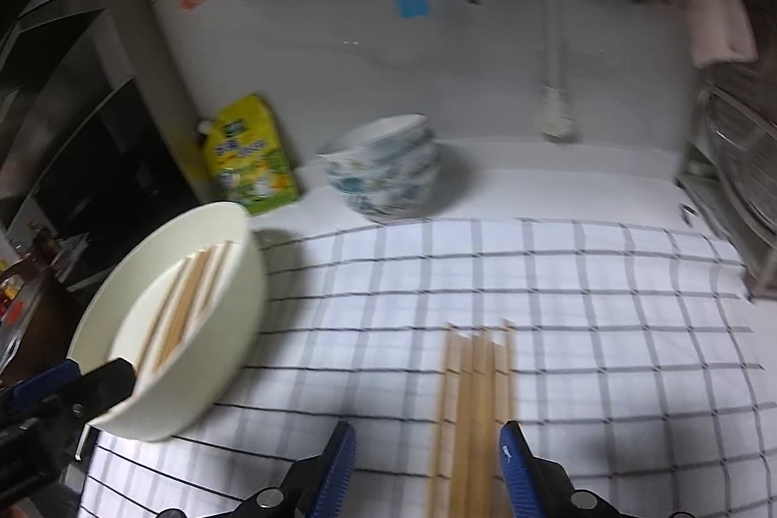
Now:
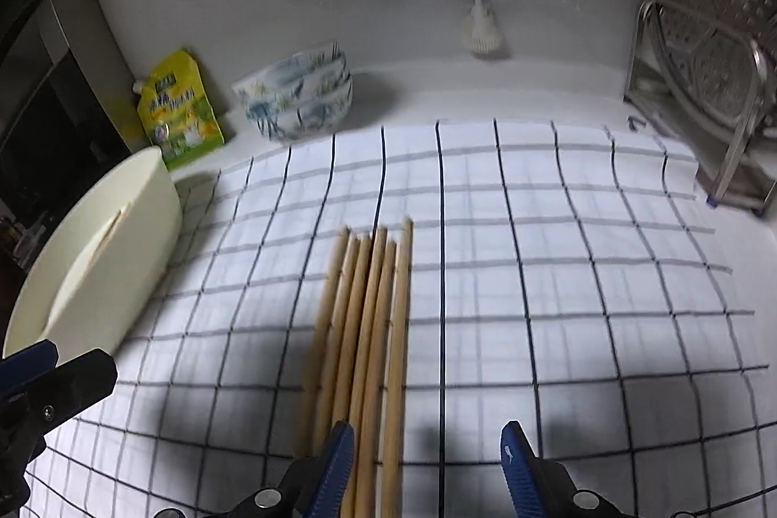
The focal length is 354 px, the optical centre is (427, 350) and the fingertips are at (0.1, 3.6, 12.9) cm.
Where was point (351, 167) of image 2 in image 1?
[445, 257]
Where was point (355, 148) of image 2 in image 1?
[449, 239]
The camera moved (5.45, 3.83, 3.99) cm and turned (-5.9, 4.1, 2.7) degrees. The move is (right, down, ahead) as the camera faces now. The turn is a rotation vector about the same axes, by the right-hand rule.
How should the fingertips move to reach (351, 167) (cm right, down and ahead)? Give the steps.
In image 1: (445, 257)
Lens distortion: too large to triangulate
Estimated depth ≈ 26.7 cm
Right of the camera ≈ -6.5 cm
Down from the camera ≈ -15.6 cm
From the fingertips = (right, down, depth) - fingertips = (-6.5, -15.6, 26.7) - (0.1, 3.6, 12.9) = (-6.6, -19.2, 13.8) cm
Between the fingers? no
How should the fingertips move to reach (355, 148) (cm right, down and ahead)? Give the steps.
In image 1: (449, 239)
Lens distortion: too large to triangulate
Estimated depth ≈ 26.4 cm
Right of the camera ≈ -6.2 cm
Down from the camera ≈ -17.4 cm
From the fingertips = (right, down, depth) - fingertips = (-6.2, -17.4, 26.4) - (0.1, 3.6, 12.9) = (-6.3, -21.0, 13.5) cm
Between the fingers? no
